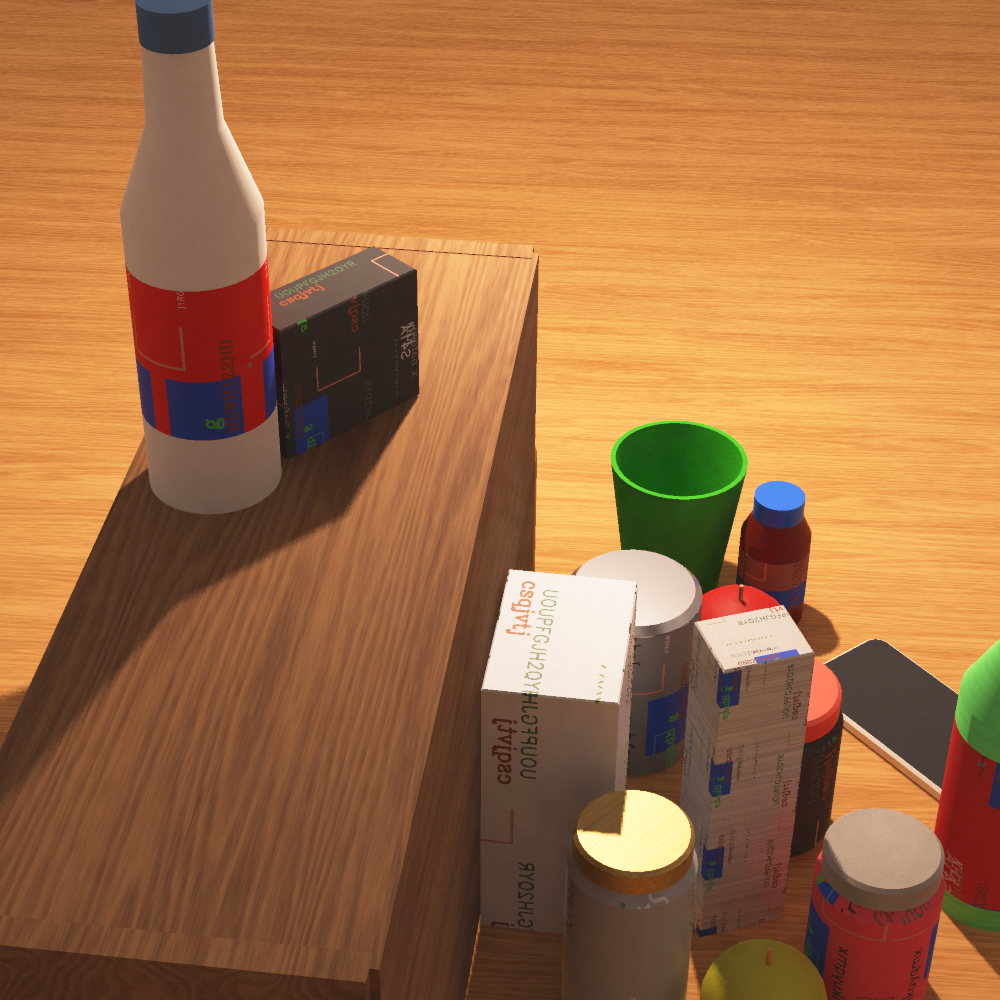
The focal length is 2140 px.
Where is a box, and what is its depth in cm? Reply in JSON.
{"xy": [550, 734], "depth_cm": 101.8}
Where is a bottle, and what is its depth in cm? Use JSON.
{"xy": [198, 279], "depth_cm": 88.3}
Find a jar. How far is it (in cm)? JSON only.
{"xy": [629, 899], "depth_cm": 98.0}
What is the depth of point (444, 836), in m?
0.913
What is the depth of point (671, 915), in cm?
99.0
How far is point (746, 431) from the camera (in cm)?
146.8
